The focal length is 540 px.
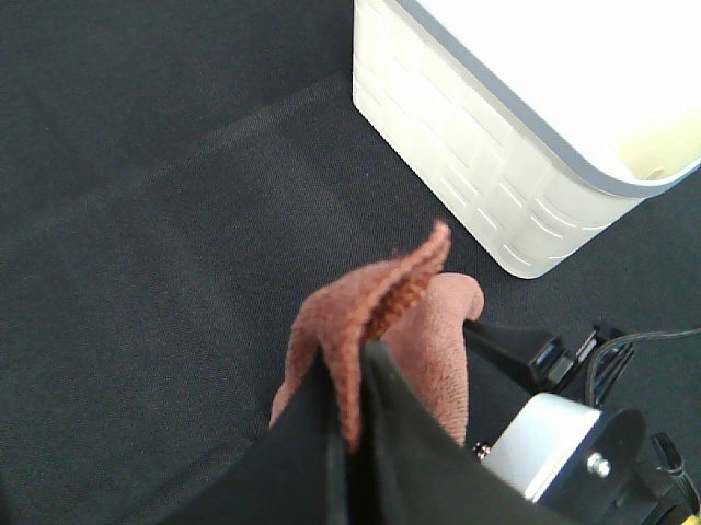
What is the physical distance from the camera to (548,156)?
0.423 metres

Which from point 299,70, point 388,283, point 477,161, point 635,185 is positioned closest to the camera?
point 388,283

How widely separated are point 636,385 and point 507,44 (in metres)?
0.424

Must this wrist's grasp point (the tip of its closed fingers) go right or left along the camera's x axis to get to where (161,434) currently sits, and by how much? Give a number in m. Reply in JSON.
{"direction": "left", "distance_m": 0.163}

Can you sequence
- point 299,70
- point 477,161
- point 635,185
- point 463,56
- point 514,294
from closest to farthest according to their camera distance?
point 635,185 < point 463,56 < point 477,161 < point 514,294 < point 299,70

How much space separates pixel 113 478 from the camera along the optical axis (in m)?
0.457

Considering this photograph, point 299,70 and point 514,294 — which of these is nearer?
point 514,294

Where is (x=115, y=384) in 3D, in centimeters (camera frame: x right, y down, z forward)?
(-21.0, 13.2, 49.1)

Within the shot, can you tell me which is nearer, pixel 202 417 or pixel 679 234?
pixel 202 417

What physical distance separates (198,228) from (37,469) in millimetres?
255

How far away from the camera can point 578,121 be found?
26.37 inches

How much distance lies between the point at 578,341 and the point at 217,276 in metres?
0.368

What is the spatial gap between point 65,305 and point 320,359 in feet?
1.622

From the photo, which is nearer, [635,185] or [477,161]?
[635,185]

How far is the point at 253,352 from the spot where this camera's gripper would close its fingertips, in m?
0.410

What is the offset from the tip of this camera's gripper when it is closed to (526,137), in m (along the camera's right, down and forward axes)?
(0.142, -0.112, 0.311)

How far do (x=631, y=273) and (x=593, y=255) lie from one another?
0.043 m

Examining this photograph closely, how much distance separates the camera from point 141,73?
65.8 cm

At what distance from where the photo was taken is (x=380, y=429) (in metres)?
0.082

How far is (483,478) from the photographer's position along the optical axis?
68mm

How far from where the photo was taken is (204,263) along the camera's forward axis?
0.551 m

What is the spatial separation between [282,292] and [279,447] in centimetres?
47.1

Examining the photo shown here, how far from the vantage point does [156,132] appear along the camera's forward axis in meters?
0.620

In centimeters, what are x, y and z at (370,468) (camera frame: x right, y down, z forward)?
(0.3, 3.4, 8.0)

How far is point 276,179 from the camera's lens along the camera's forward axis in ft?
1.982

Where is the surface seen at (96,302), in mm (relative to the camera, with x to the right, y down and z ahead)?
(-242, 62, 524)

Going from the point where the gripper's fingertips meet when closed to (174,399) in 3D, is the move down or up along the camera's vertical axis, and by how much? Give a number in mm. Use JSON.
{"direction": "down", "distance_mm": 114}
